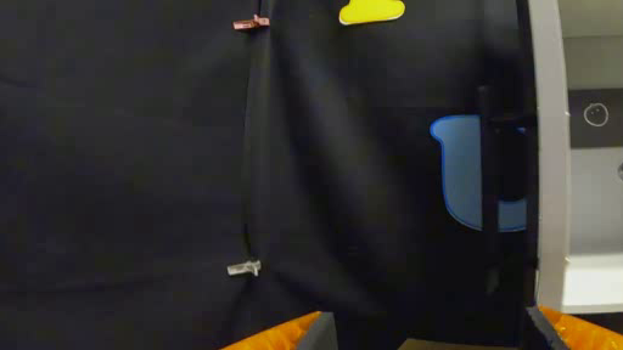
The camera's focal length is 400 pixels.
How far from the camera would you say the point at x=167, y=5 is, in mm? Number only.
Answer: 774
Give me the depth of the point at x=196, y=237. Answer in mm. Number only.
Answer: 891
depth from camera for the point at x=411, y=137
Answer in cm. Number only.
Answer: 96.4
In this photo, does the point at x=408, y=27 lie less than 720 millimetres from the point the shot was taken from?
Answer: nope
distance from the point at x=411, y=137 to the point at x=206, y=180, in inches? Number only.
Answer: 20.8
